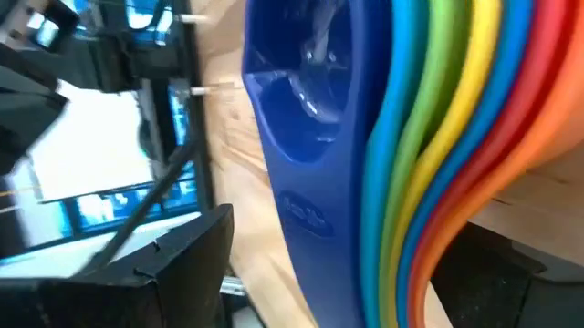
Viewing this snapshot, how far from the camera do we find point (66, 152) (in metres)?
2.642

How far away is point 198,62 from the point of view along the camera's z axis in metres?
0.475

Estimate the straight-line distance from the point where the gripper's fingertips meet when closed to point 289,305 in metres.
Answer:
0.235

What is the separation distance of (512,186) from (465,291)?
4.4 centimetres

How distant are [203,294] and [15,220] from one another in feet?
12.209

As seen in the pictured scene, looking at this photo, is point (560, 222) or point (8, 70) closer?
point (560, 222)

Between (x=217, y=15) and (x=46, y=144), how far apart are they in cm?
306.8

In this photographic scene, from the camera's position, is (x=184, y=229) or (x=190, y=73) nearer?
(x=184, y=229)

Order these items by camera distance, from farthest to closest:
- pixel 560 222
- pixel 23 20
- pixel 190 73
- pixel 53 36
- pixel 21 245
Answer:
1. pixel 21 245
2. pixel 190 73
3. pixel 53 36
4. pixel 23 20
5. pixel 560 222

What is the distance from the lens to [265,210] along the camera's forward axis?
0.318 metres

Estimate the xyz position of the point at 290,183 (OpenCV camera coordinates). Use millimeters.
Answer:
(-2, 6, 90)

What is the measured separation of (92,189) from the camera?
109.80 inches

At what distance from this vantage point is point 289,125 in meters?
0.095

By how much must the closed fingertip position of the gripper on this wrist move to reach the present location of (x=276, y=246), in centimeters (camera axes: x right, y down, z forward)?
(-3.3, 6.7, 20.0)

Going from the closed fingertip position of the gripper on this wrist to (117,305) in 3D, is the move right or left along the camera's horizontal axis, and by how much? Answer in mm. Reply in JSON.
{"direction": "left", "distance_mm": 40}

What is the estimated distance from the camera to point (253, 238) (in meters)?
0.380

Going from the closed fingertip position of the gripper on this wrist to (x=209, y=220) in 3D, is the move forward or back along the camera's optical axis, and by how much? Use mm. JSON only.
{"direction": "back", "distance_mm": 22}

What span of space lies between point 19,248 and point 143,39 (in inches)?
137.53

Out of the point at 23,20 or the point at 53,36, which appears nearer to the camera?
the point at 23,20

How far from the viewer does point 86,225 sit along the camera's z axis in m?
2.937

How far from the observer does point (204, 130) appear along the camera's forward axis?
0.514 m

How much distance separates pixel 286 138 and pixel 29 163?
345.6cm

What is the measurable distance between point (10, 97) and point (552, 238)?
23.7 centimetres

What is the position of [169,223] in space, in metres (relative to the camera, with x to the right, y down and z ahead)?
(-1.414, 0.649, 3.237)

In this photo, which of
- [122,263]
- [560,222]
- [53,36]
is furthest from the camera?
[53,36]

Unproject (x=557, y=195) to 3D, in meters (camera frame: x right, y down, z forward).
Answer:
(0.078, 0.009, 0.088)

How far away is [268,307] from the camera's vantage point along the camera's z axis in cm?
37.4
